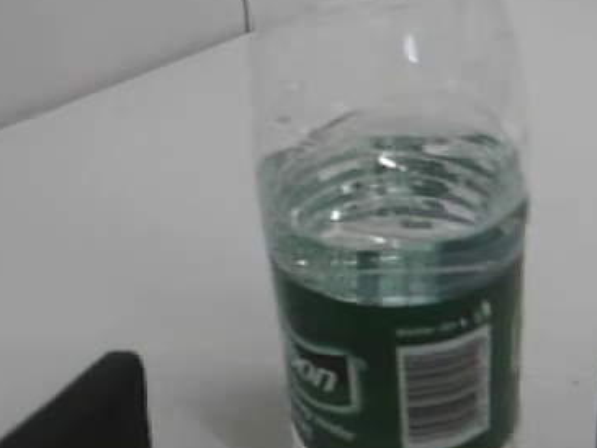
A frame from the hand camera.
Q: Would the surface at (31,36) be more than 100 centimetres from the camera in this shot?
(A) No
(B) Yes
A: A
Q: What's the depth to the bottle at (395,298)?
(A) 16 centimetres
(B) 27 centimetres
A: A
Q: camera to the surface at (224,69) distance pls
(A) 46 centimetres
(B) 29 centimetres
A: A
Q: Tell me the distance from the viewpoint to the surface at (298,95).
(A) 43 centimetres
(B) 24 centimetres
(C) 14 centimetres
A: A
